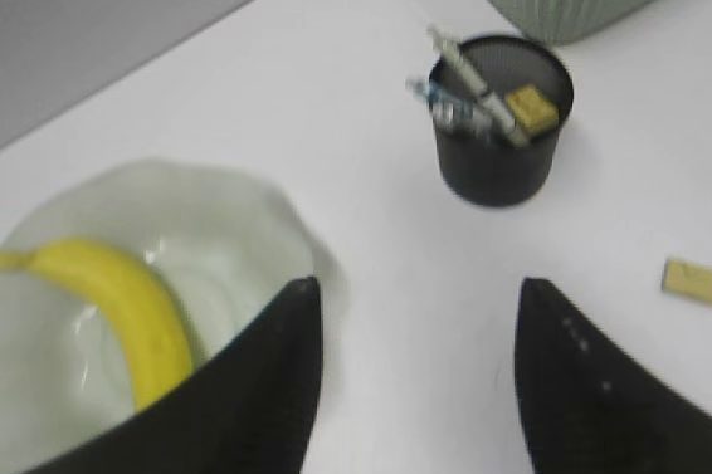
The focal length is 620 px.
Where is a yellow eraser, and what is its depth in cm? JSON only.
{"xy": [535, 111], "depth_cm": 36.4}
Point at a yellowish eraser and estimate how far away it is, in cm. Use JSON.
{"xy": [686, 279], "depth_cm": 39.0}
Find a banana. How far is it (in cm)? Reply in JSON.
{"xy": [93, 270], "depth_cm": 39.9}
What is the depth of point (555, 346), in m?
0.09
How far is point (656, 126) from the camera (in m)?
0.44
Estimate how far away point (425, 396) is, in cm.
38.4
